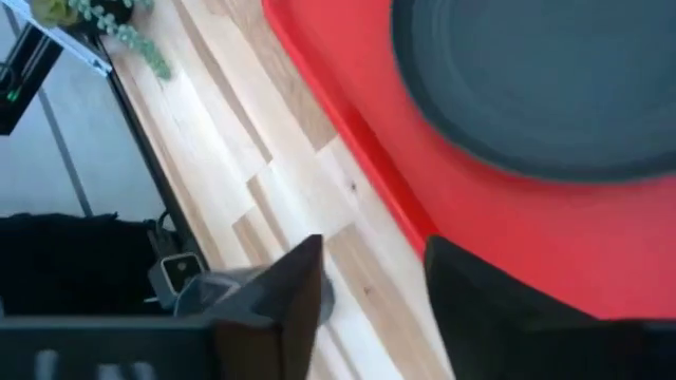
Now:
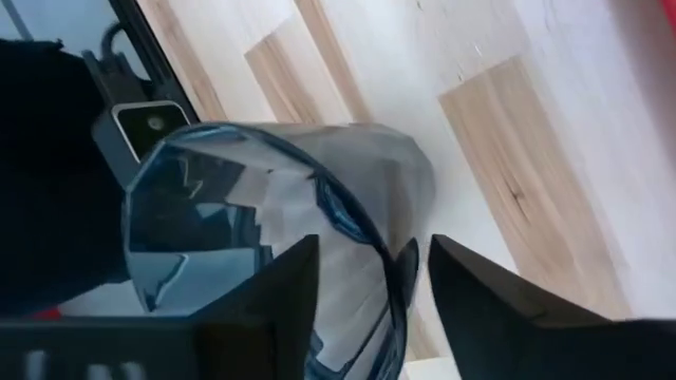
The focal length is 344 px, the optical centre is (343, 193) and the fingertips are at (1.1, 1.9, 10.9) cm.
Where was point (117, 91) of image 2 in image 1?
[163, 249]
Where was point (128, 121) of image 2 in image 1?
[168, 267]
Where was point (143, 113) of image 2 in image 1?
[176, 261]
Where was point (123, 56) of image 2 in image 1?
[167, 229]
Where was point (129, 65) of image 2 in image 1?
[170, 234]
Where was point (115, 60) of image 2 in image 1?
[163, 232]
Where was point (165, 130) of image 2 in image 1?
[187, 270]
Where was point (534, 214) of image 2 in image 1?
[377, 302]
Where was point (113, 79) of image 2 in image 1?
[161, 243]
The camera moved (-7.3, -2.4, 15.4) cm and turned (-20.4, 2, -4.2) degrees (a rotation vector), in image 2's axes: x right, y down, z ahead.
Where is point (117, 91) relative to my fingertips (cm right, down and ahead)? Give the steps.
Match in image 1: (163, 249)
Lens distortion: small, but the shift is too small to rely on once the turn is undone
Depth ≈ 19.5 cm
Right of the camera ≈ -13.0 cm
Down from the camera ≈ -5.9 cm
From the fingertips = (right, down, depth) - fingertips = (-13.0, -5.9, 19.5) - (1.1, 1.9, 10.9) = (-14.1, -7.8, 8.6) cm
Between the fingers? no
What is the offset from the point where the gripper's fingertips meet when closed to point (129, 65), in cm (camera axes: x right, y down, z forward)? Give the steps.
Match in image 1: (170, 234)
Lens distortion: small, but the shift is too small to rely on once the turn is undone
Depth ≈ 20.9 cm
Right of the camera ≈ -13.2 cm
Down from the camera ≈ -7.8 cm
From the fingertips = (right, down, depth) - fingertips = (-13.2, -7.8, 20.9) - (1.1, 1.9, 10.9) = (-14.3, -9.7, 10.0) cm
Between the fingers? no
